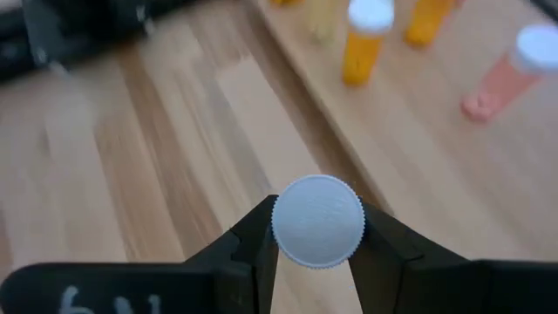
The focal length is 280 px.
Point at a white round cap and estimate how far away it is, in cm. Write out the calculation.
Pixel: (318, 212)
Endpoints: (318, 175), (318, 268)
Size in the image = 268 − 175 = 93 px
Real size ≈ 2.5 cm
Depth = focal length × real size ÷ size in the image = 280 × 2.5 ÷ 93 = 7.5 cm
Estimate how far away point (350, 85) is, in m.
0.22
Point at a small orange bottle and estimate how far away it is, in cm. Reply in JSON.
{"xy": [370, 12], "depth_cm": 16.1}
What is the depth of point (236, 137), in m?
0.26
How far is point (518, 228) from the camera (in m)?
0.17
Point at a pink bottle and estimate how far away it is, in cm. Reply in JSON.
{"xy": [529, 61], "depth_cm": 14.8}
